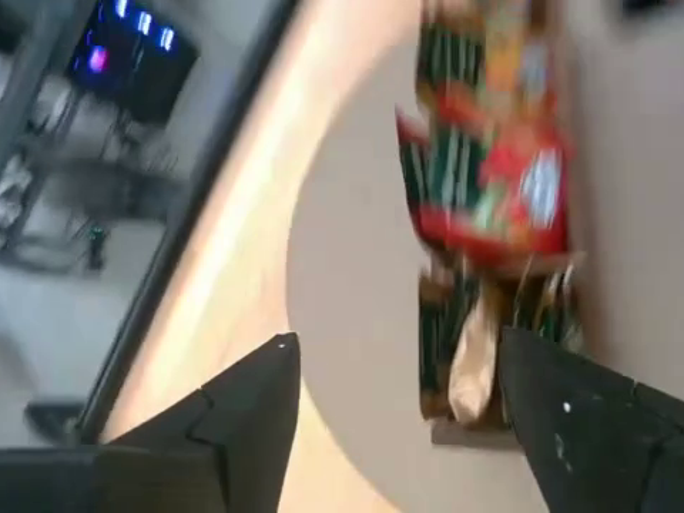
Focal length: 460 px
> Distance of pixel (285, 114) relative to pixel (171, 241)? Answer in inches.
6.4
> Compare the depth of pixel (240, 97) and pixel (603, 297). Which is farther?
pixel (240, 97)
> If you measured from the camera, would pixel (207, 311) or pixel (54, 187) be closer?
pixel (207, 311)
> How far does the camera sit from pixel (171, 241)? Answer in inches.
17.7
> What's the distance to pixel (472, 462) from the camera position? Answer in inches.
9.9
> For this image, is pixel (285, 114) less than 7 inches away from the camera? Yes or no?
No.
